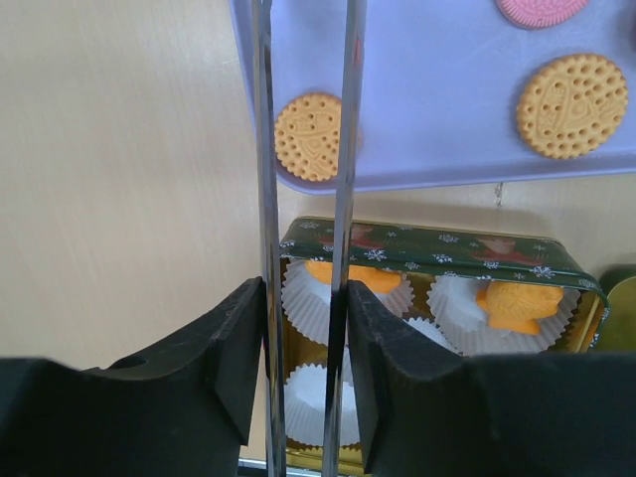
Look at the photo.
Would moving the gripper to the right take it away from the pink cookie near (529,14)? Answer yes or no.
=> No.
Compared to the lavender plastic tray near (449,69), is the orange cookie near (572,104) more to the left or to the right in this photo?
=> Right.
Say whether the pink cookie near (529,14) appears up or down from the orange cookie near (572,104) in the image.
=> Up.
